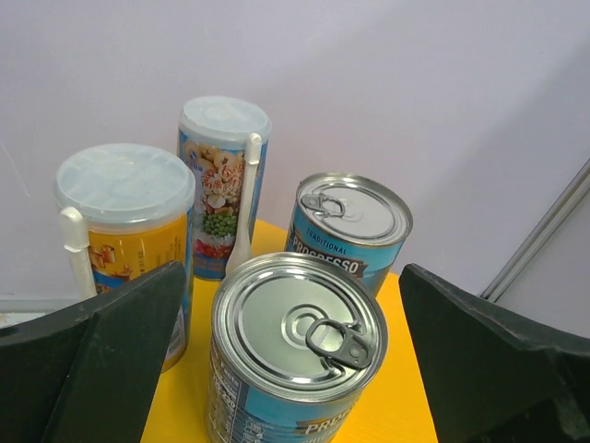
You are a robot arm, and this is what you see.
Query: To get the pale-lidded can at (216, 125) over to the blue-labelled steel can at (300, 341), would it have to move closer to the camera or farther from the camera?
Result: closer
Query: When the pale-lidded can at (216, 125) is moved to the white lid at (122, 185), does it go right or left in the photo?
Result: left
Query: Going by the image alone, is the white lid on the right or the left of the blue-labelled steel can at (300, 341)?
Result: left
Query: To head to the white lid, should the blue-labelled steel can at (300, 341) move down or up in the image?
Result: up
